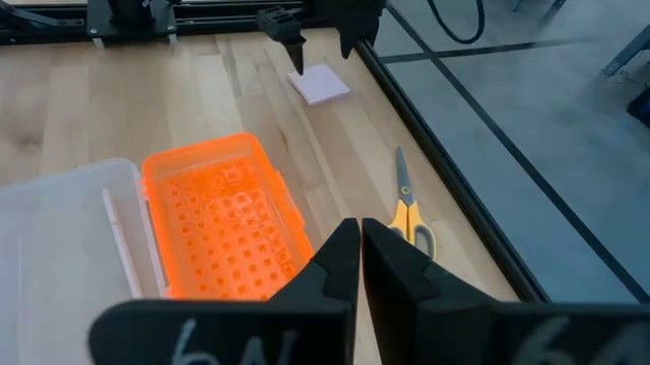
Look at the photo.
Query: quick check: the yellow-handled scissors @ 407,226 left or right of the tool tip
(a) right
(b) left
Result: a
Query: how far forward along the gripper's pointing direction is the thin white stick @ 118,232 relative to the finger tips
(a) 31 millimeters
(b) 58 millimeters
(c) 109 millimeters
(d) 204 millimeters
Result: d
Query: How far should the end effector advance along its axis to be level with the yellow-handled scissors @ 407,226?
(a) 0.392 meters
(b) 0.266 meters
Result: b
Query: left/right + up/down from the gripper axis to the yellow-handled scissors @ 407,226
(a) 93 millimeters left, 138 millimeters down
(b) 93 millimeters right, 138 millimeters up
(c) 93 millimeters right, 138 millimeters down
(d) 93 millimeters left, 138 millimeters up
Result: c
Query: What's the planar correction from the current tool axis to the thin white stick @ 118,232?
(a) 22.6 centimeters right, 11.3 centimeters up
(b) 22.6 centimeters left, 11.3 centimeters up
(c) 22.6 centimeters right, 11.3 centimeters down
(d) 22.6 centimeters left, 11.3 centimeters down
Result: d
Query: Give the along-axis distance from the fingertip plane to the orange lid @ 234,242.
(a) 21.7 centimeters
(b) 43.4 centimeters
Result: a
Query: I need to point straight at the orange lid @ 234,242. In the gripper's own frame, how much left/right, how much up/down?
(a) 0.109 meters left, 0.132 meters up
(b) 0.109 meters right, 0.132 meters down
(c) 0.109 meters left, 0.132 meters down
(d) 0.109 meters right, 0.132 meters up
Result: c
